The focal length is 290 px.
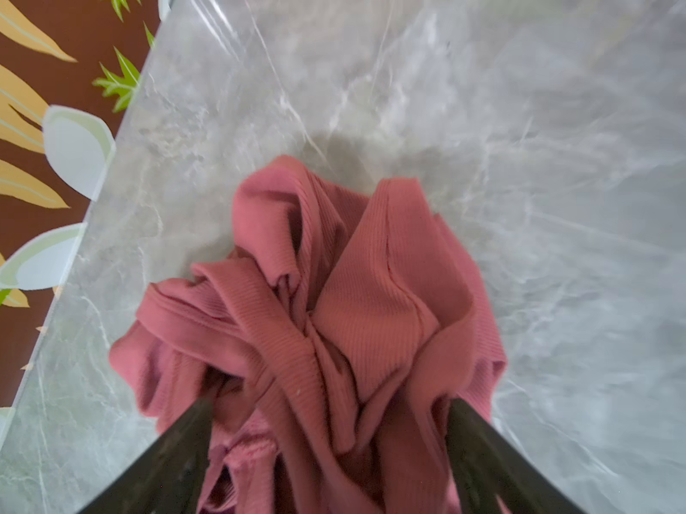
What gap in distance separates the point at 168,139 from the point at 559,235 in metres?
0.270

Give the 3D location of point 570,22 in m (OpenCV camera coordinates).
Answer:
(0.132, -0.128, 0.174)

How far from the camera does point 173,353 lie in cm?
13.7

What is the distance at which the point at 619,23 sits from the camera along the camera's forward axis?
16.8 cm

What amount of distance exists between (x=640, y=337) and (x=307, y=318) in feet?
0.506

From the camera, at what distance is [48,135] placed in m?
0.237

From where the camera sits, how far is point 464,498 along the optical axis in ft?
0.279

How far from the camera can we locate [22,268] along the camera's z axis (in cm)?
24.1

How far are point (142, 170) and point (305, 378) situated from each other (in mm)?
216

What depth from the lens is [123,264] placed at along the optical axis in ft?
0.685

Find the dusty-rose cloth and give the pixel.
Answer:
(363, 289)

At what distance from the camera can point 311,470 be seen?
3.92 inches

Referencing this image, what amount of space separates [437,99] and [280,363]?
0.558 ft

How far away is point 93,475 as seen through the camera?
0.184 meters

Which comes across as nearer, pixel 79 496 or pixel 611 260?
pixel 611 260

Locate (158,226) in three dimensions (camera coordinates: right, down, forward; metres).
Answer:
(-0.138, -0.021, 0.208)

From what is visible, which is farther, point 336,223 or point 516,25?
point 516,25

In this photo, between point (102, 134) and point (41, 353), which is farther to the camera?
point (102, 134)
